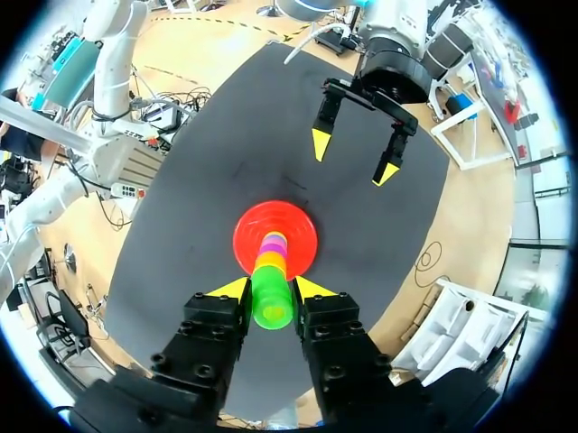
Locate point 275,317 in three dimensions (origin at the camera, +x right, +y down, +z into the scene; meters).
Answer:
(-0.001, 0.058, 0.092)

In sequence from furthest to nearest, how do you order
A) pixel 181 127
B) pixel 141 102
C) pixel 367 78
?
1. pixel 181 127
2. pixel 141 102
3. pixel 367 78

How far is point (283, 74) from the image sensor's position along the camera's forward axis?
1.316 ft

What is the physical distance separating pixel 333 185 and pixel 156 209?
1.363ft

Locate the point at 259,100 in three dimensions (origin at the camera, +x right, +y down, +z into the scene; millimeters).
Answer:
(-45, -263, 401)

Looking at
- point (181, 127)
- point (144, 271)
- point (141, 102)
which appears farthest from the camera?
point (181, 127)

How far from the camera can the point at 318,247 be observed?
397 mm

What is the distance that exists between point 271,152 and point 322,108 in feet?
0.705

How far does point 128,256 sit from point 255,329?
385 millimetres

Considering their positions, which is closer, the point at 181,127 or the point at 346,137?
the point at 346,137

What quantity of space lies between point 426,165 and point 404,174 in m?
0.098

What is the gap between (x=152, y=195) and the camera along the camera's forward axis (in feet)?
1.292

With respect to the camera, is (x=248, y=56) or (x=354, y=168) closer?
(x=354, y=168)

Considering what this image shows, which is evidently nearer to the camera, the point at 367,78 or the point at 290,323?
the point at 367,78

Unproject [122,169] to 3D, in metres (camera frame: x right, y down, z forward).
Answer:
(-0.503, -0.135, 0.453)

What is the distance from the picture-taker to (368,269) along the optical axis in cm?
39.5

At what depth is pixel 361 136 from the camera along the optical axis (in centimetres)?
40.1

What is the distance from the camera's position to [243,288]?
0.102 meters

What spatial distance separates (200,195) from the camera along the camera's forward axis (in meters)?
0.396

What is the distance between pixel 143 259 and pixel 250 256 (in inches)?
11.60

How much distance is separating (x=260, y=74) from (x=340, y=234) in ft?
1.450

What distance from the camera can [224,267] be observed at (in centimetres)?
39.2

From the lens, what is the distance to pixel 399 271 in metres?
0.393
